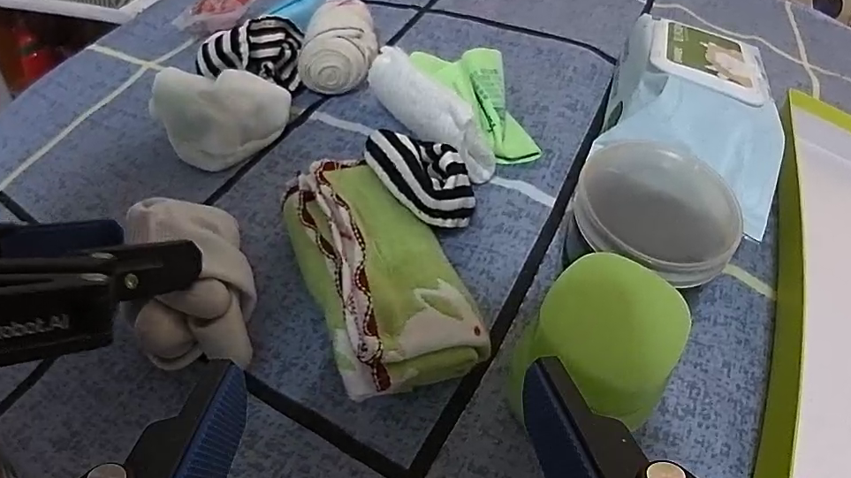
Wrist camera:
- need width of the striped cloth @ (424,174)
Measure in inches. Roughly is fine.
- roughly 2 in
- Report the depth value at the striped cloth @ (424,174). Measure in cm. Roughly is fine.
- roughly 23 cm
